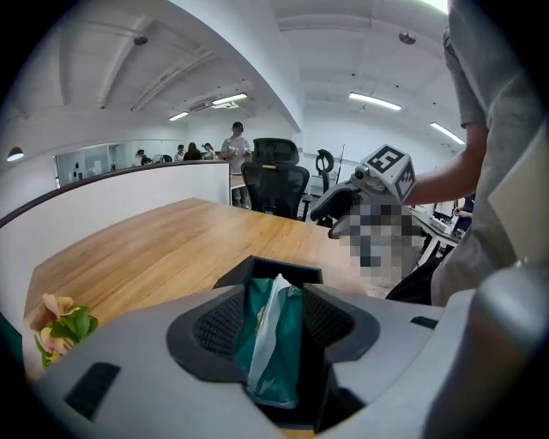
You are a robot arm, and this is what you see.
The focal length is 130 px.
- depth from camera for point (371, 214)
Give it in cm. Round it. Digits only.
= 18
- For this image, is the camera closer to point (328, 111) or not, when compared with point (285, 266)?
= No.
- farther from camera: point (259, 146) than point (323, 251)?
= Yes.
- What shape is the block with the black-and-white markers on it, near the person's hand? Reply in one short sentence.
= It is roughly a cube with flat, angled faces.
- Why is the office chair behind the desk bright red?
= It isn't red; it's black.
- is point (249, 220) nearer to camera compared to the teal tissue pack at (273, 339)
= No.
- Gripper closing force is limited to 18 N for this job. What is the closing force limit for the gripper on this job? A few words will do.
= It's 18 N.
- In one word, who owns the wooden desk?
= Unknown
